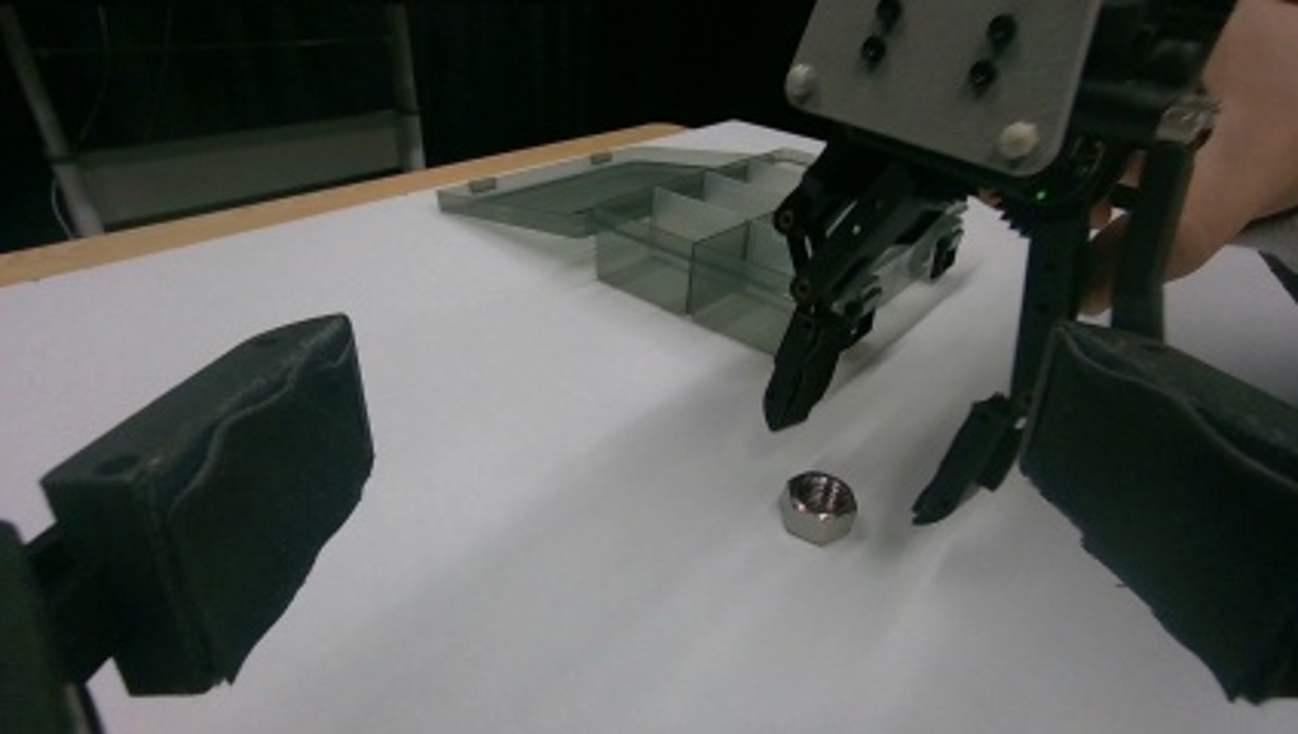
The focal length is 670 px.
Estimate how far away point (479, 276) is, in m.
0.348
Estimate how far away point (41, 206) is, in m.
1.316
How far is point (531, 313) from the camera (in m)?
0.317
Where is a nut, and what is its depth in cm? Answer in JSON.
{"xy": [818, 506], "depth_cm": 20.3}
